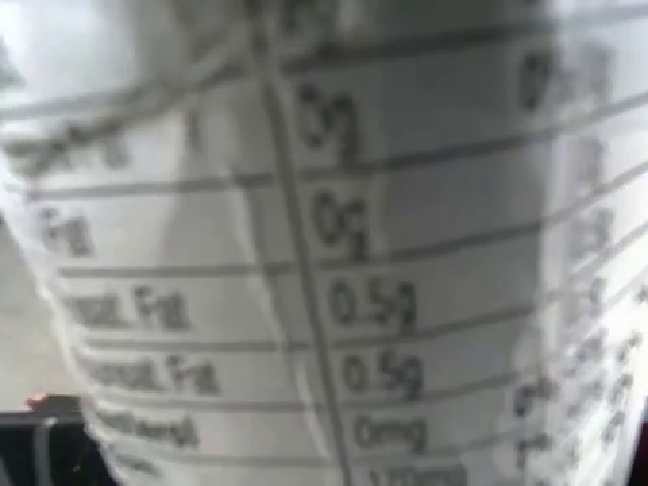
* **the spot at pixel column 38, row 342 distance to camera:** 1.79 m
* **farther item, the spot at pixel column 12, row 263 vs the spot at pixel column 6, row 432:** the spot at pixel column 12, row 263
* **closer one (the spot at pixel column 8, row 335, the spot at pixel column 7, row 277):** the spot at pixel column 8, row 335
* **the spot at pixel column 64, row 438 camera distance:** 0.04 m
